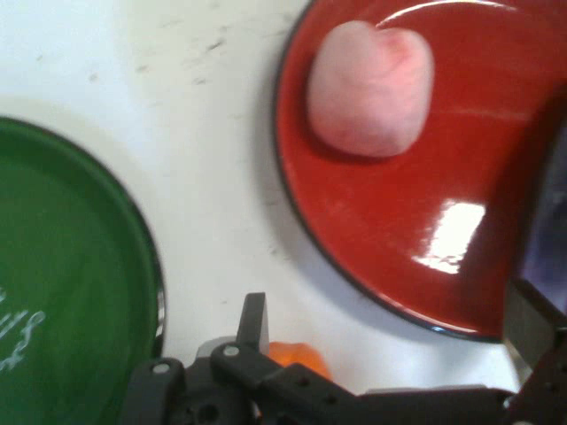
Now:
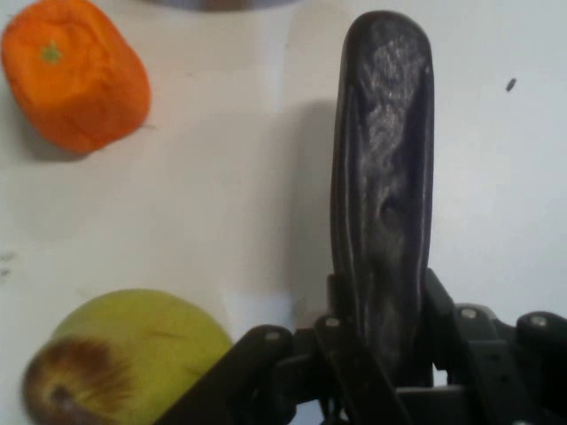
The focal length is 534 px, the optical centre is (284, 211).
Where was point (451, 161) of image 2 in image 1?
out of view
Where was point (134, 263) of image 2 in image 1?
out of view
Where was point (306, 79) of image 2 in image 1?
out of view
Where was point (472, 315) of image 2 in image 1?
out of view
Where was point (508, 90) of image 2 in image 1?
out of view
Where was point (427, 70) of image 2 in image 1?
out of view
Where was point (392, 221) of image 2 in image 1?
out of view
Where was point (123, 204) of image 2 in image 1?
out of view
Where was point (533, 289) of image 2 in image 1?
out of view
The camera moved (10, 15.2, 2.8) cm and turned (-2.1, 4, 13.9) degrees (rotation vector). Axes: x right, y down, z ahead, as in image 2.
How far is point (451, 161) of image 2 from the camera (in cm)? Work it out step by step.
Match in image 1: out of view, so can't triangulate
Estimated depth ≈ 26.8 cm
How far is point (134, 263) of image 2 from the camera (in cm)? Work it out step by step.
Match in image 1: out of view, so can't triangulate
Estimated depth ≈ 25.1 cm
